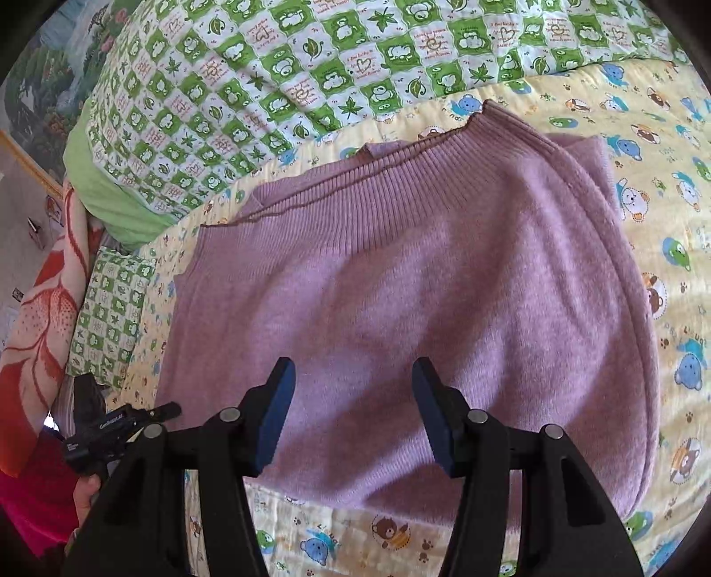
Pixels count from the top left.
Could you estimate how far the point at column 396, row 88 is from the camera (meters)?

About 0.240 meters.

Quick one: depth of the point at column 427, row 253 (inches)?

Close to 6.0 inches.

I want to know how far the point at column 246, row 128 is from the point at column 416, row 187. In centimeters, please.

25.6 centimeters

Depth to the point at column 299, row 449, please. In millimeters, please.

It's 167 millimeters away.

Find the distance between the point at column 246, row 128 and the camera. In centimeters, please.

Looks like 29.6 centimeters.

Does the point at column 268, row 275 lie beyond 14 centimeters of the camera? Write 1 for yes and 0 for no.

1

